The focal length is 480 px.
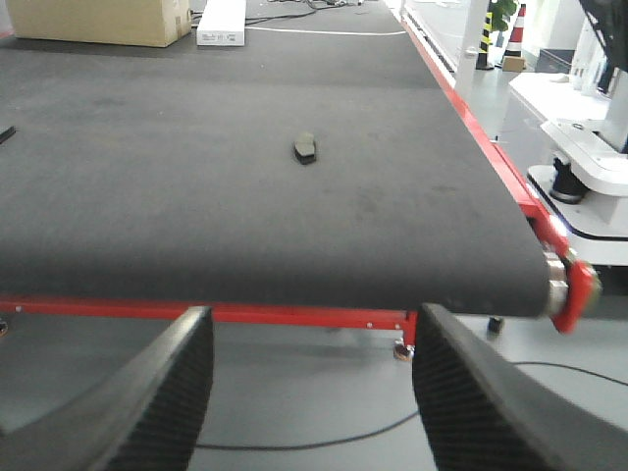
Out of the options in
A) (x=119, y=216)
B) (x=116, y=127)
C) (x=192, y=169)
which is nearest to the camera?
(x=119, y=216)

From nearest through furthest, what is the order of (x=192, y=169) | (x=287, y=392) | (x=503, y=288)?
1. (x=503, y=288)
2. (x=192, y=169)
3. (x=287, y=392)

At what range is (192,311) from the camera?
0.109 m

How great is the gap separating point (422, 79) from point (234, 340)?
0.915 meters

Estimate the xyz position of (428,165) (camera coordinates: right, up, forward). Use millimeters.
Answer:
(188, 88, 789)

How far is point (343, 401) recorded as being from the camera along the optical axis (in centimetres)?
129.2

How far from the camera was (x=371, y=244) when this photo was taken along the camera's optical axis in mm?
593

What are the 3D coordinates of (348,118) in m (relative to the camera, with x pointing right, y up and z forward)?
(0.073, 0.204, 0.974)

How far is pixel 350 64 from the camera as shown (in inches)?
52.46

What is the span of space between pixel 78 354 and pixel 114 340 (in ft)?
0.331

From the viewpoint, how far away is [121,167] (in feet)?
2.472

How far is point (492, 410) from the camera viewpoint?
7.8 cm

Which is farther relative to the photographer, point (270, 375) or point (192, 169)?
point (270, 375)

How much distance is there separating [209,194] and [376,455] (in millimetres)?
822

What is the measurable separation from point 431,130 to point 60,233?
25.55 inches

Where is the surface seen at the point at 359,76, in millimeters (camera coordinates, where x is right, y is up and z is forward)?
(120, 367, 1242)

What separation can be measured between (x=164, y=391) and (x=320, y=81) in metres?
1.159

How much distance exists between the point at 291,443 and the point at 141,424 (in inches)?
48.42

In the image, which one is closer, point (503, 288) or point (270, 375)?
point (503, 288)

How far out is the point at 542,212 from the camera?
0.639 m

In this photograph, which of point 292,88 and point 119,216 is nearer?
point 119,216

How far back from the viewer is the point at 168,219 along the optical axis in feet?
2.084

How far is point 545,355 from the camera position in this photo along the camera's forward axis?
147.7cm
